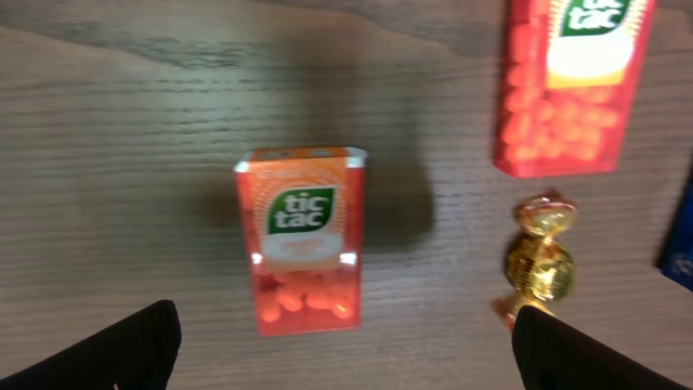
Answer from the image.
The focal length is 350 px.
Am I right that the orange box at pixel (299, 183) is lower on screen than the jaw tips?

no

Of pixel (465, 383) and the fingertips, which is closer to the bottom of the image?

pixel (465, 383)

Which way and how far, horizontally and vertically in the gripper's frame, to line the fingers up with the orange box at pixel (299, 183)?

0.014 metres left; 0.031 metres up

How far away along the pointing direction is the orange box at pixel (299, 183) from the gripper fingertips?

0.025 metres

